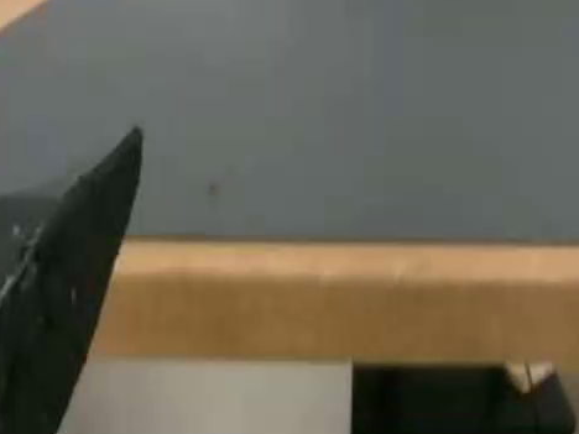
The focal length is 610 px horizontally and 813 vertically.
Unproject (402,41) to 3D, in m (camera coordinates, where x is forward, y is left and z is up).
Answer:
(0.336, -0.065, 0.075)

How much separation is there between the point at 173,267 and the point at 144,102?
0.106 metres

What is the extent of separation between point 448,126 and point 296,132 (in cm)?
6.3

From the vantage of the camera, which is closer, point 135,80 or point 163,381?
point 135,80

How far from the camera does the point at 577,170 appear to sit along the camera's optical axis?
215mm

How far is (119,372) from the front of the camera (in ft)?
3.558

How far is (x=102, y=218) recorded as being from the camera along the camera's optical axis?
11.0cm

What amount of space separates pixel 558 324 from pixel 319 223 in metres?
0.076

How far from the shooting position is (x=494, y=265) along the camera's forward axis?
0.176m

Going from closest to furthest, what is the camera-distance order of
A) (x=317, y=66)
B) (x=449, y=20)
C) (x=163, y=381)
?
1. (x=317, y=66)
2. (x=449, y=20)
3. (x=163, y=381)

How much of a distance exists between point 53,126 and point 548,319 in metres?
0.188

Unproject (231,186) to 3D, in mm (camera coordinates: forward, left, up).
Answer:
(207, 19, 8)

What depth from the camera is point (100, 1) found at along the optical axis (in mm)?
403

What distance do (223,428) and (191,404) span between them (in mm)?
67

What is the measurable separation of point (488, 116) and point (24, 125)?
7.47 inches

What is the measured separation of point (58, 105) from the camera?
0.257 metres

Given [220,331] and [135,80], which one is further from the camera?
[135,80]

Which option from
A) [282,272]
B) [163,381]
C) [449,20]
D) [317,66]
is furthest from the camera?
[163,381]

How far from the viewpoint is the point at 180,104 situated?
0.264 meters

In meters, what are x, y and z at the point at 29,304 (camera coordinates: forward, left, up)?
(0.088, 0.037, -0.009)

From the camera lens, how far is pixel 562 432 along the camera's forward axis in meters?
1.184

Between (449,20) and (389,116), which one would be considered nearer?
(389,116)

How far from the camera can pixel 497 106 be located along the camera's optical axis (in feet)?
0.857
